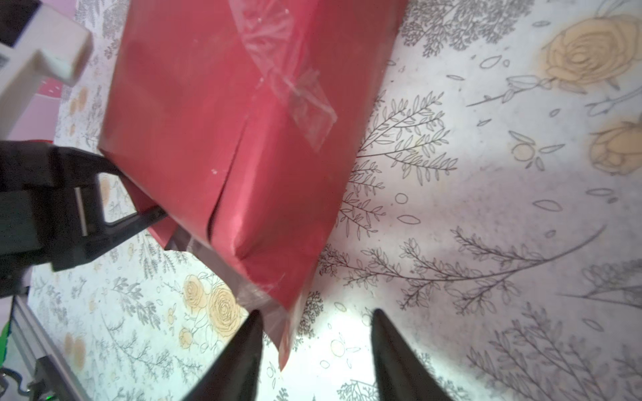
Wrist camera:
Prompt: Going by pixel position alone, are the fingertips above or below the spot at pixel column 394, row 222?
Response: below

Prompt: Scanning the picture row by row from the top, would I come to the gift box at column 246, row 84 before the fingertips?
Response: yes

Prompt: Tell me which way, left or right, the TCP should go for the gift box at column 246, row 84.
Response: left

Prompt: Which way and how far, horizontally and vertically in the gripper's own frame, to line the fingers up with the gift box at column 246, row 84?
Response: left: 2.4cm, up: 8.4cm

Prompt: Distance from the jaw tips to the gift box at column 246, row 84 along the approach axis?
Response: 2.6cm

